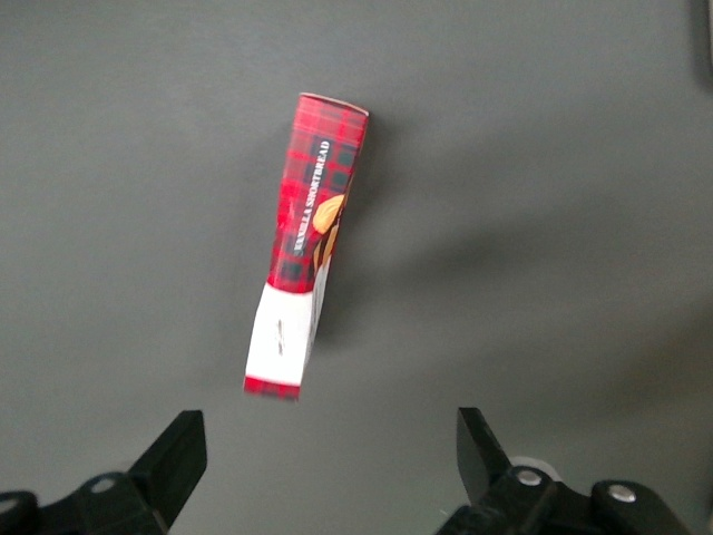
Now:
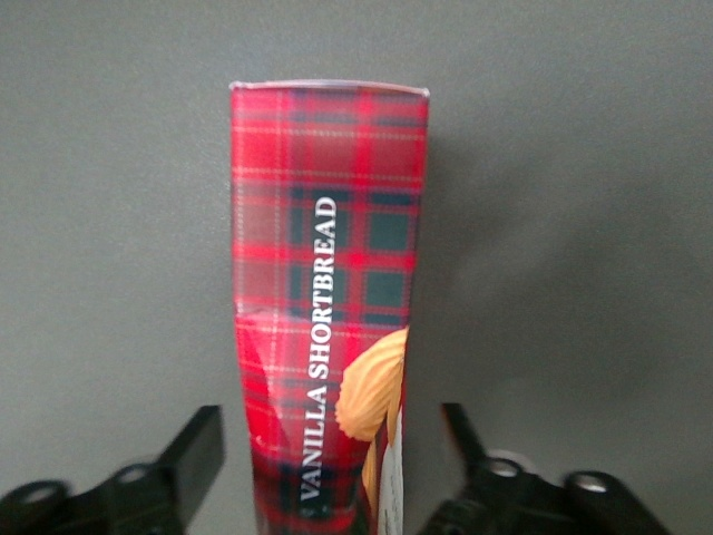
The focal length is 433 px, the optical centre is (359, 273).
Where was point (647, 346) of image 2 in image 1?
[458, 249]
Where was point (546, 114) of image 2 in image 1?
[433, 120]
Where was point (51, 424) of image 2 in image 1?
[122, 231]
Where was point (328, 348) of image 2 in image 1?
[314, 196]
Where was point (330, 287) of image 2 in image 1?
[320, 174]
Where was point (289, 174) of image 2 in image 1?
[314, 130]
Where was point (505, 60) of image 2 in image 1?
[419, 88]
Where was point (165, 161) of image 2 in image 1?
[228, 92]
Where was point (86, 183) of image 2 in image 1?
[178, 93]
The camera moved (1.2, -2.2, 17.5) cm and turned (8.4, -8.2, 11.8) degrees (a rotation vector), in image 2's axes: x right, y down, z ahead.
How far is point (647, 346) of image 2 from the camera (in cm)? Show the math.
Same point in image 1: (458, 249)
Lens distortion: small
With the camera's turn undone = (458, 249) rotated by (-8.4, 8.2, -11.8) degrees = (525, 285)
Shift in x = 525 − 647 = -122 px
Pixels from centre = 525 − 359 = 166 px
Depth = (focal length × move right − pixels from centre × move ahead) / shift = (433 × 1.2 − 166 × 17.5) / (-122) = (519.6 − 2905) / (-122) = -2385.4 / (-122) = 19.6 cm
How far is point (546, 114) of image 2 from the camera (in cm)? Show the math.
Same point in image 1: (433, 120)
Lens distortion: small
With the camera's turn undone = (433, 120) rotated by (-8.4, 8.2, -11.8) degrees = (467, 167)
Shift in x = 467 − 546 = -79 px
Pixels from centre = 467 − 359 = 108 px
Depth = (focal length × move right − pixels from centre × move ahead) / shift = (433 × 1.2 − 108 × 17.5) / (-79) = (519.6 − 1890) / (-79) = -1370.4 / (-79) = 17.3 cm
